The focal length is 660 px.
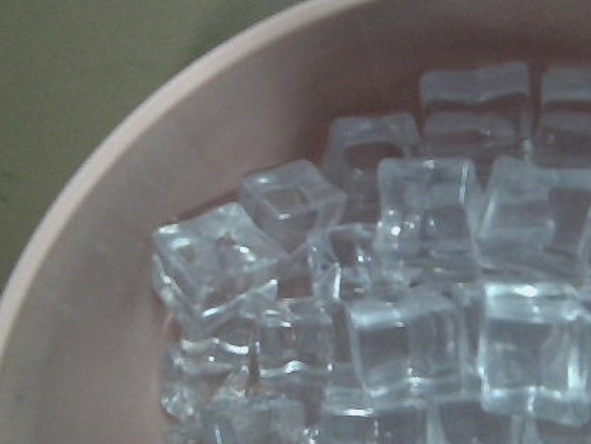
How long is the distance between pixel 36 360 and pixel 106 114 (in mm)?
101

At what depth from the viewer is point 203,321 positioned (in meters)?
0.163

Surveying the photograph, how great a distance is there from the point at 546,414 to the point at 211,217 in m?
0.091

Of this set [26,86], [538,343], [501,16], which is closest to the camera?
[501,16]

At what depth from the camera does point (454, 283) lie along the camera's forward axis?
0.484 feet

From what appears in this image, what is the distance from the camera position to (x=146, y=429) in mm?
175

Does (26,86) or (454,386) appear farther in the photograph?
(26,86)

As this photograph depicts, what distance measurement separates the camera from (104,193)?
11.9 cm

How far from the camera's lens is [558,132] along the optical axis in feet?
0.476

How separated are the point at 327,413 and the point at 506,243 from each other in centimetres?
5.9

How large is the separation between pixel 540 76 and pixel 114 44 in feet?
0.422

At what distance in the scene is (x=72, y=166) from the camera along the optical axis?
21.3cm

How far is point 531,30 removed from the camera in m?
0.127

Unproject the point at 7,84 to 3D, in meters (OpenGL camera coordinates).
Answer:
(-0.089, 0.042, -0.211)

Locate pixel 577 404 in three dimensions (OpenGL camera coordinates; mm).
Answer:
(64, -42, -146)

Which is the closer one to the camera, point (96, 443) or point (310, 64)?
point (310, 64)

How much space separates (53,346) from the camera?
133mm

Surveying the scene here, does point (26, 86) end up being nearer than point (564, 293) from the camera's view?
No

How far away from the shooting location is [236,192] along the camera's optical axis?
165 millimetres

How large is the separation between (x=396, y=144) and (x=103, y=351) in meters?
0.084

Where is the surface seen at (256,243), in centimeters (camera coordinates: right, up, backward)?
(-1.0, -0.5, -16.4)

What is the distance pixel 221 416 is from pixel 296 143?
0.071 meters

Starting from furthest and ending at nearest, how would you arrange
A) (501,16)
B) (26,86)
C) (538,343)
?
(26,86) → (538,343) → (501,16)
